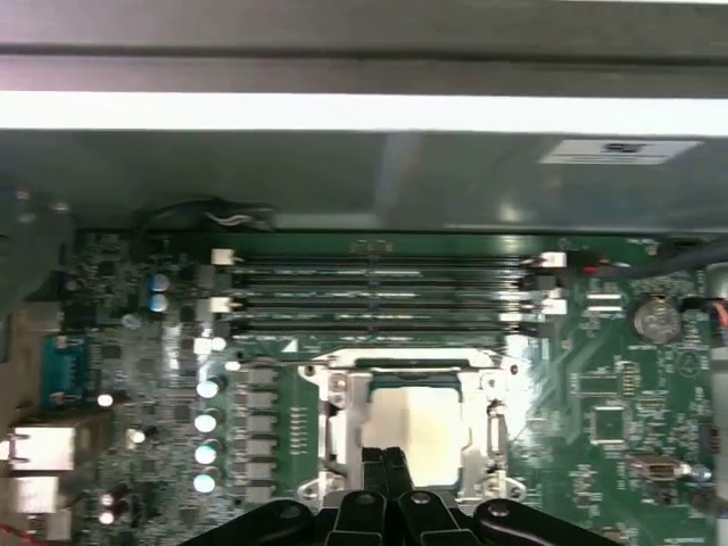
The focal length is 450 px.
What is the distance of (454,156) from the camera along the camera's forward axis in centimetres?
11.0

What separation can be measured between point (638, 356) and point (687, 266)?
0.247 feet

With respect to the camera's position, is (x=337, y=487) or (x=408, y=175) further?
(x=337, y=487)

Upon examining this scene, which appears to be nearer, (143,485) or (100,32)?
(100,32)

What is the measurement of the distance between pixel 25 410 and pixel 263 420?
96 mm

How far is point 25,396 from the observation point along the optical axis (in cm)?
18.2

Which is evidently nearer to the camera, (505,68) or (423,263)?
(505,68)

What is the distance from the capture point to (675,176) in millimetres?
123

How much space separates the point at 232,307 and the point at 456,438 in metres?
0.115

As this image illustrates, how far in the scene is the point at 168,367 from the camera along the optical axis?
0.204 meters

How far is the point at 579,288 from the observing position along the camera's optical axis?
211 mm

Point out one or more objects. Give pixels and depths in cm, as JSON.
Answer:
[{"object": "green board", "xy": [126, 342], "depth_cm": 20.4}, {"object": "socket", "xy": [400, 377], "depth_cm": 20.2}]

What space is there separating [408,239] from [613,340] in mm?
108

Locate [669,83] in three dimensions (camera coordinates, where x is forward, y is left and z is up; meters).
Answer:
(0.062, -0.042, 0.027)

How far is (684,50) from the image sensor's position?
6.1 cm

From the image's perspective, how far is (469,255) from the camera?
0.208m

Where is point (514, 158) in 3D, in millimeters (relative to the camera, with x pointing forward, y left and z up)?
(110, -37, 29)

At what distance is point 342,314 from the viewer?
0.677 feet
